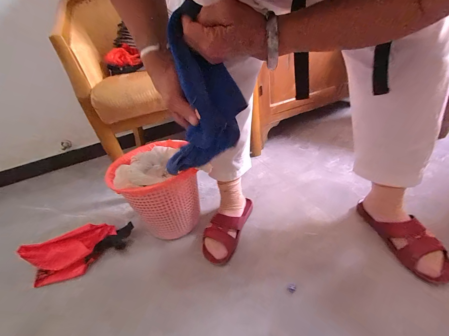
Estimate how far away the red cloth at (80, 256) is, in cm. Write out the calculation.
Edges: (23, 259), (133, 224)
True size ~ 34.9 cm
Apparent size = sqrt((133 - 23)**2 + (259 - 224)**2) = 115 px
Focal length ~ 210 px
Distance = focal length * true size / apparent size = 210 * 34.9 / 115 = 63.7 cm
